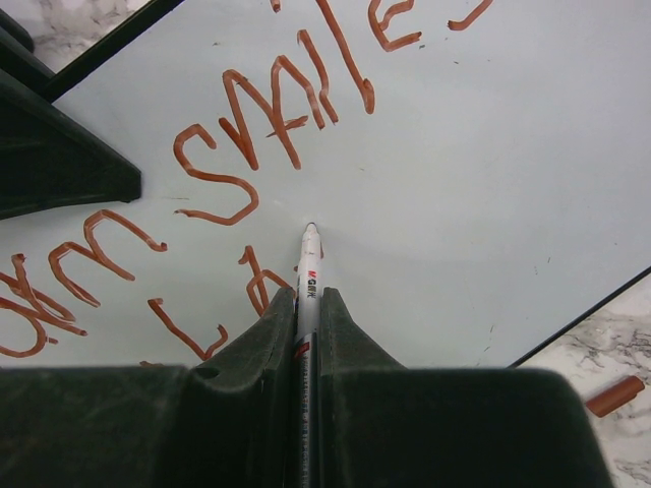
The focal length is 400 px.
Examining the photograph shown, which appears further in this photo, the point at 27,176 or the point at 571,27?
the point at 571,27

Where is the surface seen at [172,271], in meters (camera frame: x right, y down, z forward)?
(-0.065, 0.011, 0.166)

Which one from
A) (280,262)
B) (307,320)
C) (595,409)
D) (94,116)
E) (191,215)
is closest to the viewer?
(307,320)

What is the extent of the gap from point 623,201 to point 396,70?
17.2cm

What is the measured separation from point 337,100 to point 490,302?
149mm

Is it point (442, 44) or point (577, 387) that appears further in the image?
point (577, 387)

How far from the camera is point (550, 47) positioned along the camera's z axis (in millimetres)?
173

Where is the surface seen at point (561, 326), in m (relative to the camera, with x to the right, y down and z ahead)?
(0.157, 0.054, 0.266)

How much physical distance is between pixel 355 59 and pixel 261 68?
36mm

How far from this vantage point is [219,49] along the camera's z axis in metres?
0.137

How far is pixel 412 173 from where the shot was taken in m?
0.179

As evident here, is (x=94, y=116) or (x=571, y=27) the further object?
(x=571, y=27)

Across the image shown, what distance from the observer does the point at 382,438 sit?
0.032m

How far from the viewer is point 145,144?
14.3 cm

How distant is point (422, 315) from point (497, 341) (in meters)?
0.066

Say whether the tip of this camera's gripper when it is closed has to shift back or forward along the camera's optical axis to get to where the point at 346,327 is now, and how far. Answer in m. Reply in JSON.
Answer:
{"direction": "back", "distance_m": 0.046}

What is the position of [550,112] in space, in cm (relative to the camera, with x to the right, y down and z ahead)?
(10.5, -6.3, 18.7)

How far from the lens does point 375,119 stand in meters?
0.163

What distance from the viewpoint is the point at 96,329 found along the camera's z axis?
0.552 ft

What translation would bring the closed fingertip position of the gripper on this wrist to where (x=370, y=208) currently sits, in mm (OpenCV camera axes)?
(25, -36, 31)

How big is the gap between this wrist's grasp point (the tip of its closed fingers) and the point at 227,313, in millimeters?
54

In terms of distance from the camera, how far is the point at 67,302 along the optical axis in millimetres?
159

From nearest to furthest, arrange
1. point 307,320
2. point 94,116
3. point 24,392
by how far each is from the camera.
1. point 24,392
2. point 307,320
3. point 94,116

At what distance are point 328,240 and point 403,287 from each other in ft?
0.170

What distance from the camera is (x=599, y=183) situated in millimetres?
220

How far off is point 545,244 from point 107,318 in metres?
0.227

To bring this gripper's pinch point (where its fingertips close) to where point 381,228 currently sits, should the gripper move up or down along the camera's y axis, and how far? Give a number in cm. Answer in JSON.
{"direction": "up", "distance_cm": 2.8}
